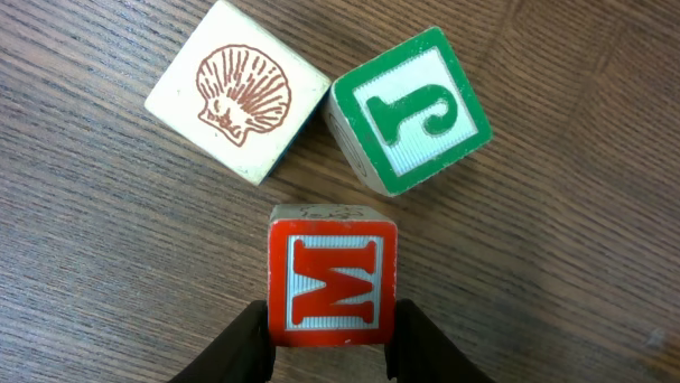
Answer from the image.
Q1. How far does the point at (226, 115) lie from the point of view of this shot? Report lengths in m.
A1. 0.079

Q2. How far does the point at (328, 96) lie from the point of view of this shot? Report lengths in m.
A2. 0.086

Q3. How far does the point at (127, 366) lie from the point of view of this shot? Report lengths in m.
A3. 0.110

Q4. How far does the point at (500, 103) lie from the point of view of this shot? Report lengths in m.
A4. 0.118

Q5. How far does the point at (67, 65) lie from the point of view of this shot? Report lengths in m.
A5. 0.101

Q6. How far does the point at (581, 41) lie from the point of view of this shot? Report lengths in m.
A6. 0.119

